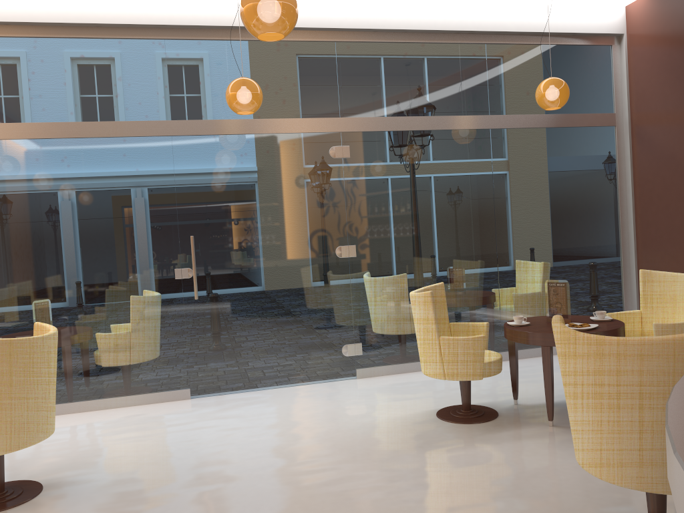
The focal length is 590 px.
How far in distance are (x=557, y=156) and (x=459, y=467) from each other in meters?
4.09

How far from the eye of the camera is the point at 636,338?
232 centimetres

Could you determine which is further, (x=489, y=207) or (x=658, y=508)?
(x=489, y=207)

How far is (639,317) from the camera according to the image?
4.98 meters

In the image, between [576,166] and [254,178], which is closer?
[254,178]

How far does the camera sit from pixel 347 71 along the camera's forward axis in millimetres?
5943

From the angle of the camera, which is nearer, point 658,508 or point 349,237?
point 658,508

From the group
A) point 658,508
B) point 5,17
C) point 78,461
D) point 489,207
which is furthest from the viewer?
point 489,207

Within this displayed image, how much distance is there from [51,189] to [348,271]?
2.86 metres

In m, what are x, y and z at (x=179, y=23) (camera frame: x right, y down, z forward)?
(-1.50, -2.15, 5.47)

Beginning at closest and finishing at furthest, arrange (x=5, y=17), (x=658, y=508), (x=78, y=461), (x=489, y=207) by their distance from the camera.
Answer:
(x=658, y=508) < (x=78, y=461) < (x=5, y=17) < (x=489, y=207)

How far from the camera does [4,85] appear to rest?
523 centimetres

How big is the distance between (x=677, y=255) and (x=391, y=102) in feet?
10.9

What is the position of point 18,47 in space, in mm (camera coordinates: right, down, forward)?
(-2868, -1855, 5249)

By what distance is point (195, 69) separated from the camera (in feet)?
18.4

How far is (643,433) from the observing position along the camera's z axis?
7.74ft

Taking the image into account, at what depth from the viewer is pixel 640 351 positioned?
2.31 meters

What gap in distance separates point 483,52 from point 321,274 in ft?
9.58

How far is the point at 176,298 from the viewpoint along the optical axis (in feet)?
18.4

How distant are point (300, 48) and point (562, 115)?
2.95 metres

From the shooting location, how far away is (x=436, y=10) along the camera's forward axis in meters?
6.06

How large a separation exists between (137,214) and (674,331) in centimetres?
458

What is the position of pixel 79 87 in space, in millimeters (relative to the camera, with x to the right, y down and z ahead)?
(-2377, -1535, 5370)
